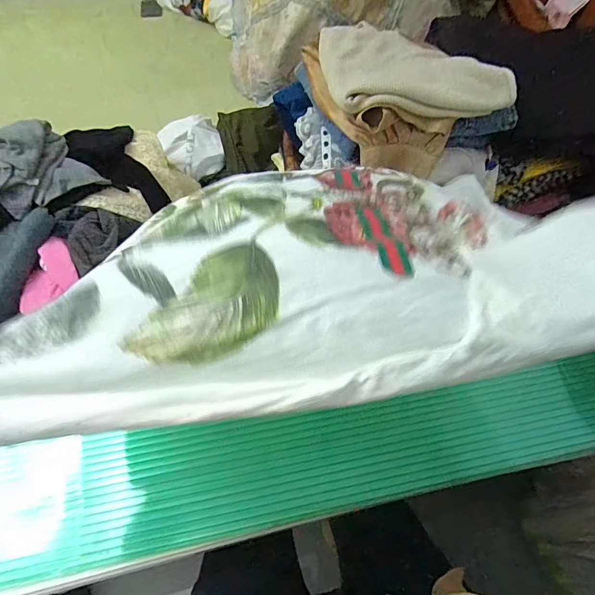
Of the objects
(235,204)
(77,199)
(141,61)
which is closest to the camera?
(235,204)

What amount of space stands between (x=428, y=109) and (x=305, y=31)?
0.435 metres

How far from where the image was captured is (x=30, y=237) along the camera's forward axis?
21.53 inches

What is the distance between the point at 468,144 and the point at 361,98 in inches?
7.70

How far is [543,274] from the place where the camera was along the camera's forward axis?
1.094ft

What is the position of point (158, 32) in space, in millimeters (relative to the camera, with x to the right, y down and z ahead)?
(-485, -925, 1345)

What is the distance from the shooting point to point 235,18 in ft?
3.818

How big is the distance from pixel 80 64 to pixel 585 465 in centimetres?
163.9

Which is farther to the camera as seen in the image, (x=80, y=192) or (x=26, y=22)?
(x=26, y=22)

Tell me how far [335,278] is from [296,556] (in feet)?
1.662

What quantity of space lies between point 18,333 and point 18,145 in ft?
1.444

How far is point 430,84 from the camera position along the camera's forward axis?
1.705 feet

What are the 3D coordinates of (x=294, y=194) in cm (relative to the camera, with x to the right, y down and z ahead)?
(-0.3, -9.9, 37.3)

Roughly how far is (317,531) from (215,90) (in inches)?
45.12

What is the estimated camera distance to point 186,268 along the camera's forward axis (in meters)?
0.294

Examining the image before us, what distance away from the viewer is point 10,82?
113.1 centimetres

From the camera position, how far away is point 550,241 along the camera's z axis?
358mm

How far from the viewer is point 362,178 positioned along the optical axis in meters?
0.434

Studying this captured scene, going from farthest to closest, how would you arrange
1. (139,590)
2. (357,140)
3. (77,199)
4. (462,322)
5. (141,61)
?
(141,61) > (139,590) > (77,199) > (357,140) > (462,322)

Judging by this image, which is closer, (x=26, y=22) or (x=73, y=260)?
(x=73, y=260)

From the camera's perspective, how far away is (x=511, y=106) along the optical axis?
21.20 inches

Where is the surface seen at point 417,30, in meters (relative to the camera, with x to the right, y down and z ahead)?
(0.252, -0.561, 0.809)

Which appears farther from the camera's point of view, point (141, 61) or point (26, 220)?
point (141, 61)
